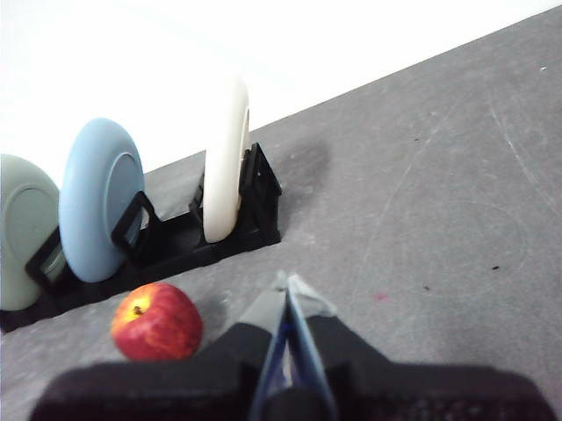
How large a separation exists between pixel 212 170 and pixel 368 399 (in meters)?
0.33

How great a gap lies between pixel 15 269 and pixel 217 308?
0.850 ft

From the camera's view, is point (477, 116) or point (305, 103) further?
point (305, 103)

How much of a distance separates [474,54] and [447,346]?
21.39 inches

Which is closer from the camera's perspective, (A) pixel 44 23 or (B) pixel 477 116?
(B) pixel 477 116

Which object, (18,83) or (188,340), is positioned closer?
(188,340)

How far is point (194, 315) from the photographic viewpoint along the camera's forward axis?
350 mm

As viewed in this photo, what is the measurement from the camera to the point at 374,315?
315 mm

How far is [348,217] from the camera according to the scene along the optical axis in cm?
43.3

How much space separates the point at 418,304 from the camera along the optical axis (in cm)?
30.6

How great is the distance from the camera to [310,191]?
512 millimetres

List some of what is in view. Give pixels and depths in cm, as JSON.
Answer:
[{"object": "apple", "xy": [156, 322], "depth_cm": 32.2}]

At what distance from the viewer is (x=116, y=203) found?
465 millimetres

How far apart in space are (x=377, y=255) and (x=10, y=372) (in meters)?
0.43

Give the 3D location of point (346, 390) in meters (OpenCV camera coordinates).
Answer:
(0.009, 0.028, 0.061)

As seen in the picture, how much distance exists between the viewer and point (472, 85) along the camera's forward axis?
0.56 meters

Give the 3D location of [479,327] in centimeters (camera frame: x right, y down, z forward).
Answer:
(13.1, 8.1, 27.2)

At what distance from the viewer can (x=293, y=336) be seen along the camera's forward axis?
109mm
